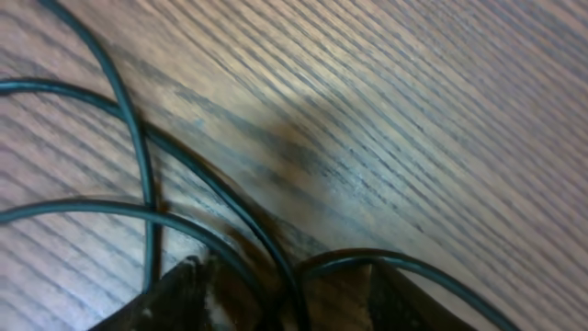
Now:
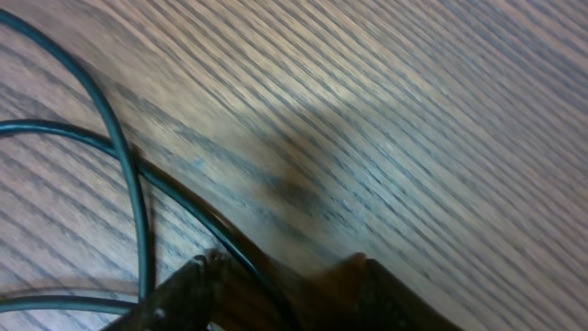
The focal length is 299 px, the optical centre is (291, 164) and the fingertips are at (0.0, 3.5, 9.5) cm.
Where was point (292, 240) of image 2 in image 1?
[290, 195]
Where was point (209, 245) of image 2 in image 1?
[210, 204]
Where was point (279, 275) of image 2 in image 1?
[277, 229]
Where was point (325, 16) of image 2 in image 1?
out of view
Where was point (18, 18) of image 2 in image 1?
out of view
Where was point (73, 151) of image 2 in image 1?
[73, 112]
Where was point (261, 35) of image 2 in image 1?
out of view
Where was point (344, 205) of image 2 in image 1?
[340, 162]
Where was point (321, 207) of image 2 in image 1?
[318, 164]
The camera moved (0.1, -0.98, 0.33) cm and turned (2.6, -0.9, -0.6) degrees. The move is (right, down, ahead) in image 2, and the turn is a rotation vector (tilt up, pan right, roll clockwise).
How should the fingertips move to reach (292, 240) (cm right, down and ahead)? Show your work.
Match in image 1: (290, 195)
Lens distortion: small
Without the rotation = (290, 195) rotated by (-2.6, 0.9, 0.6) degrees = (294, 209)
Disparity in y = 209 - 240 = -31 px
Pixels from centre = 209 - 164 = 45 px
Depth = (focal length × move down - pixels from centre × move ahead) / disparity = (299 × (-0.98) - 45 × 0.33) / (-31) = (-293.02 - 14.85) / (-31) = -307.87 / (-31) = 9.9 cm
Right of the camera = (x - centre x) × depth / focal length = (292 - 291) × 9.9 / 299 = 0.0 cm
Down from the camera = (y - centre y) × depth / focal length = (240 - 164) × 9.9 / 299 = 2.5 cm
From the fingertips = (right, down, depth) - fingertips = (0.0, 2.5, 9.9) - (0.0, 3.5, 9.5) = (0.0, -1.0, 0.4) cm
Between the fingers? maybe
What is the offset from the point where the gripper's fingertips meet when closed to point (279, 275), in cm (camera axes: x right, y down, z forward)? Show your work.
Match in image 1: (277, 229)
Lens distortion: small
Without the rotation = (277, 229) rotated by (-2.6, 0.9, 0.6) degrees = (281, 243)
Disparity in y = 243 - 275 = -32 px
Pixels from centre = 243 - 164 = 79 px
Depth = (focal length × move down - pixels from centre × move ahead) / disparity = (299 × (-0.98) - 79 × 0.33) / (-32) = (-293.02 - 26.07) / (-32) = -319.09 / (-32) = 10.0 cm
Right of the camera = (x - centre x) × depth / focal length = (279 - 291) × 10.0 / 299 = -0.4 cm
Down from the camera = (y - centre y) × depth / focal length = (275 - 164) × 10.0 / 299 = 3.7 cm
From the fingertips = (right, down, depth) - fingertips = (-0.4, 3.7, 10.0) - (0.0, 3.5, 9.5) = (-0.4, 0.2, 0.5) cm
Between the fingers? yes
